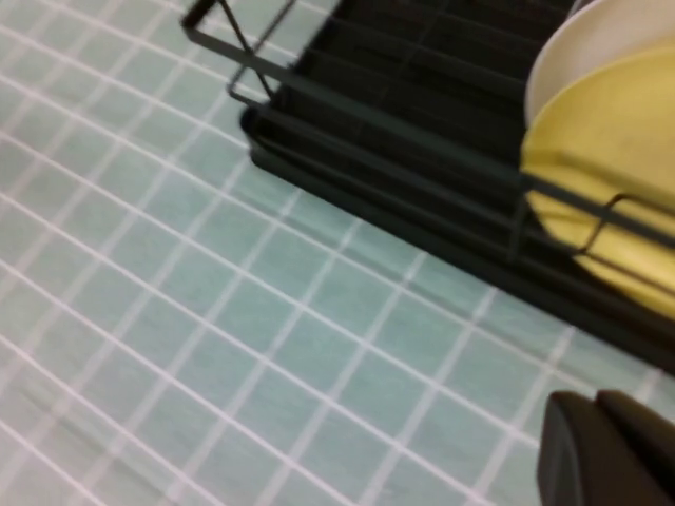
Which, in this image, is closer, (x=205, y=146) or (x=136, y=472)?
(x=136, y=472)

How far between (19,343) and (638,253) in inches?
15.96

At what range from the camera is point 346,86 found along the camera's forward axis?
47.4 cm

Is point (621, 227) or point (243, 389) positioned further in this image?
point (243, 389)

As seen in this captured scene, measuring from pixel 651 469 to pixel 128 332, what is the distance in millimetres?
395

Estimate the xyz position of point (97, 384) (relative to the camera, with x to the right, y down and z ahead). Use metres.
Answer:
(-0.155, 0.083, 0.431)

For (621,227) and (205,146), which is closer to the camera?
(621,227)

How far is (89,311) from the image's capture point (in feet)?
1.483

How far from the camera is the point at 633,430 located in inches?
3.80

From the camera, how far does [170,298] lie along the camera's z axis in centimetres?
44.2

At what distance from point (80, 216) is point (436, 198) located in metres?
0.264

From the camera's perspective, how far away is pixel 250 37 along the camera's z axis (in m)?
0.517

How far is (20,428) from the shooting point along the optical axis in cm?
43.1

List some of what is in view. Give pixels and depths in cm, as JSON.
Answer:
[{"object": "plate", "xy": [601, 179], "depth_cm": 31.0}]

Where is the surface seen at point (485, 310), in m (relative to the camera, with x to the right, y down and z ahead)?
(0.097, 0.031, 0.395)

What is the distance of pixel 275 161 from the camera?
0.448 metres

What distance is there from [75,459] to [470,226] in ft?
0.968

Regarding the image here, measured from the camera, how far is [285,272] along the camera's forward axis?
1.414 ft
